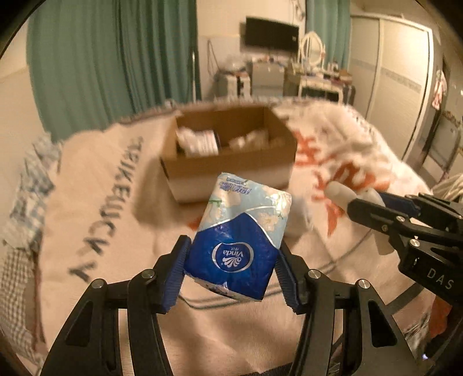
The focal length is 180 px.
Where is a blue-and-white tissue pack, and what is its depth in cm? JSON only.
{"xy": [233, 251], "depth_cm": 9.7}
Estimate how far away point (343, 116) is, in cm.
43.2
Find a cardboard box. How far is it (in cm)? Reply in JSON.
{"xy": [192, 178], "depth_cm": 26.8}
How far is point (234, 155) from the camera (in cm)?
25.0
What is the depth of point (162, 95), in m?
1.876
